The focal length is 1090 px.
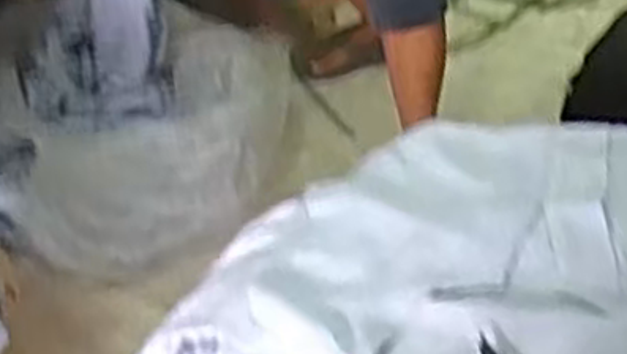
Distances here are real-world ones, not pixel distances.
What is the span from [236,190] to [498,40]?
2.134ft

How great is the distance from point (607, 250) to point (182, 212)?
0.99 meters

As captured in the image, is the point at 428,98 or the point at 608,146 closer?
the point at 608,146

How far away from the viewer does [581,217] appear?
2.486 feet

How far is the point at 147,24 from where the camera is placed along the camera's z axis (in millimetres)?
1571

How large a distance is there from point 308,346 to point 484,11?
1.59 metres

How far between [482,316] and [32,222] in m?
1.05

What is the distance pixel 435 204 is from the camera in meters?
0.79

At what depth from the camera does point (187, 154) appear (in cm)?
158.1

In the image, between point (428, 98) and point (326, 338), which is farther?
point (428, 98)

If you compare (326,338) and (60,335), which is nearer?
(326,338)

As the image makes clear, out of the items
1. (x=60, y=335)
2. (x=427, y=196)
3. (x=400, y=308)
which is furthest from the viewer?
(x=60, y=335)

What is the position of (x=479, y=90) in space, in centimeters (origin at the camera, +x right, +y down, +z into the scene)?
(30.9, -16.1, 202.2)

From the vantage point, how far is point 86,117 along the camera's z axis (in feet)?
5.40

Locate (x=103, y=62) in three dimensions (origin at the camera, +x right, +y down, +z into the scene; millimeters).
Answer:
(-320, -175, 1651)

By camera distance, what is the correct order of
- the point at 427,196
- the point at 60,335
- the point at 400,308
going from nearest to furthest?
1. the point at 400,308
2. the point at 427,196
3. the point at 60,335

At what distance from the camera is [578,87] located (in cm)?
119.1

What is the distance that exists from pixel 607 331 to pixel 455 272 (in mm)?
107

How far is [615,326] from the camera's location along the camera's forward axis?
0.68 m

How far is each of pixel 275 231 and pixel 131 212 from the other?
720 millimetres

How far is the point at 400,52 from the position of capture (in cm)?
160.8

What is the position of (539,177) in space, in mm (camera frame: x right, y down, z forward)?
(166, 0, 800)

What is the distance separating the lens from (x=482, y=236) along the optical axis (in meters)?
0.76
